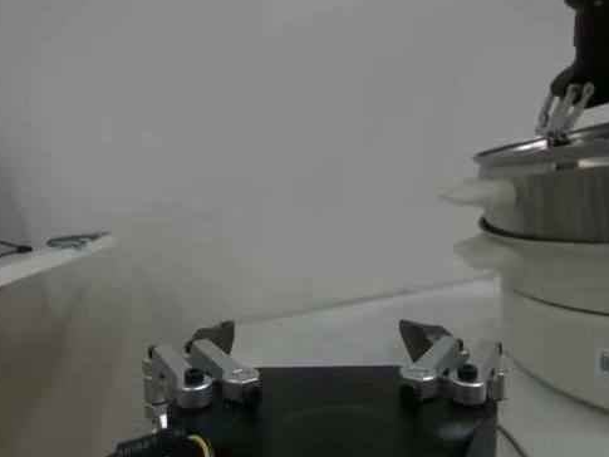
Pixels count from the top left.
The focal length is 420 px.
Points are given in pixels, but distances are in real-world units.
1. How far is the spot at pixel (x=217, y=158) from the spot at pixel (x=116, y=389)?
~50.1cm
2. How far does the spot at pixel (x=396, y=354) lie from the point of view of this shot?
~50.9cm
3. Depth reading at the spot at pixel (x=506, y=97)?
~65.7cm
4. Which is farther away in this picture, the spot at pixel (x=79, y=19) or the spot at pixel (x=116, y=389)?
The spot at pixel (x=116, y=389)
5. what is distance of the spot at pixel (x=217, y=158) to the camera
~71.2cm
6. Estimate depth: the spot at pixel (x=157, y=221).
~74.0cm
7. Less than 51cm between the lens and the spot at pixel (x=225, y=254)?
No
